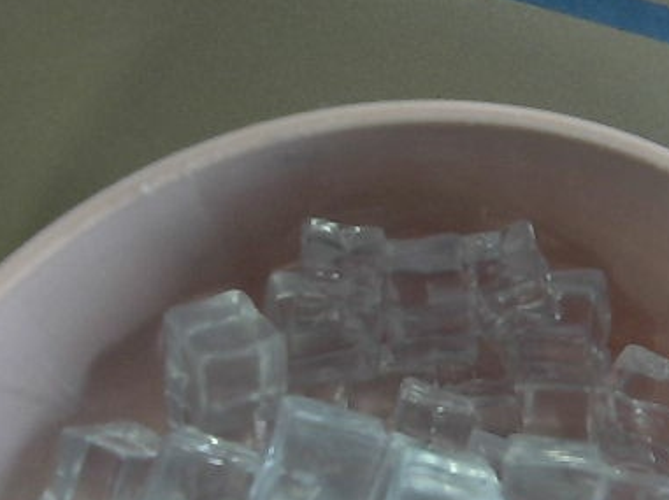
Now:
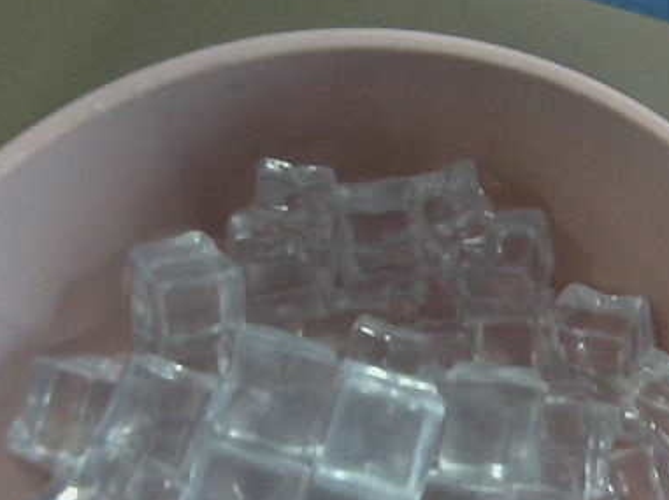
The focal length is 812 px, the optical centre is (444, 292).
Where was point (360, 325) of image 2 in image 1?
[408, 393]
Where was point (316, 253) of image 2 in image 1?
[362, 318]
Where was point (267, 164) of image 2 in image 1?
[313, 223]
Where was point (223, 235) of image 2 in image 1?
[263, 293]
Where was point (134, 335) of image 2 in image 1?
[167, 399]
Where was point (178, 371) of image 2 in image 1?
[215, 445]
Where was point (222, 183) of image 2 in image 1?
[264, 244]
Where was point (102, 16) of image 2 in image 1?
[134, 54]
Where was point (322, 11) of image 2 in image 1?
[364, 49]
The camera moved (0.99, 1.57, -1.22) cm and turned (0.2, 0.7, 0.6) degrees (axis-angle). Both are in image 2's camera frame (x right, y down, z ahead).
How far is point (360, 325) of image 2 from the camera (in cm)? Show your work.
In image 1: (408, 393)
Lens distortion: small
With the camera's turn undone = (408, 393) rotated by (-0.2, -0.7, -0.6) degrees = (399, 396)
Parallax in y = 396 - 325 = 71 px
Pixels from centre = 396 - 292 = 104 px
Depth = (focal length * move down - pixels from centre * move ahead) / parallax = (812 * 1.57 - 104 * (-1.22)) / 71 = (1274.84 - (-126.88)) / 71 = 1401.72 / 71 = 19.7 cm
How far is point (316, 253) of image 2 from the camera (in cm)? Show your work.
In image 1: (362, 318)
Lens distortion: small
With the camera's turn undone = (362, 318) rotated by (-0.2, -0.7, -0.6) degrees = (352, 322)
Parallax in y = 322 - 253 = 69 px
Pixels from centre = 322 - 292 = 30 px
Depth = (focal length * move down - pixels from centre * move ahead) / parallax = (812 * 1.57 - 30 * (-1.22)) / 69 = (1274.84 - (-36.6)) / 69 = 1311.44 / 69 = 19.0 cm
